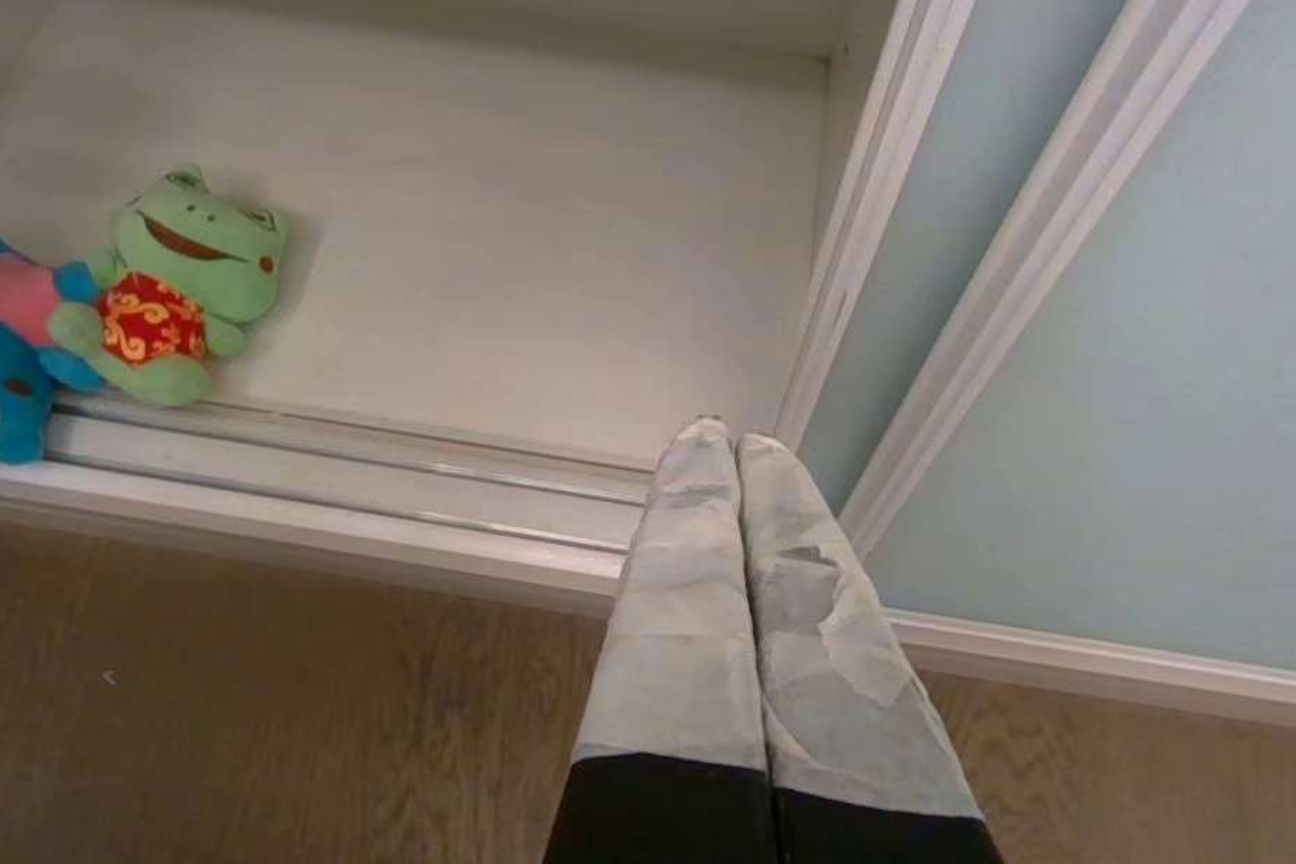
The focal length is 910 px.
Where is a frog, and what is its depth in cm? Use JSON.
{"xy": [185, 268], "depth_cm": 71.0}
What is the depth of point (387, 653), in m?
0.760
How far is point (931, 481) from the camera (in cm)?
50.3
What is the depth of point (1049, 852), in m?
0.735
